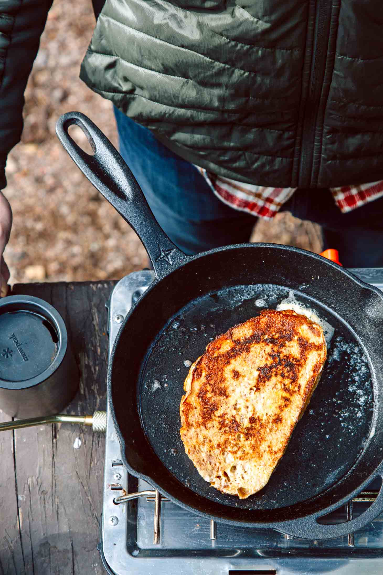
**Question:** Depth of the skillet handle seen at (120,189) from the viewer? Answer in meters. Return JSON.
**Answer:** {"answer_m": 0.724}

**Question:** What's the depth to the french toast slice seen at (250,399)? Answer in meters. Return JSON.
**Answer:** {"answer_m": 0.682}

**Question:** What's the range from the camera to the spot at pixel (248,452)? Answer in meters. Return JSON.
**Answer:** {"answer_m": 0.665}

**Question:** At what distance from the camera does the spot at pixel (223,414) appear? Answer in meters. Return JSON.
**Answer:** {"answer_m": 0.678}

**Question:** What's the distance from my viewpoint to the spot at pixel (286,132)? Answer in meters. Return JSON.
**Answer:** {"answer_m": 0.714}

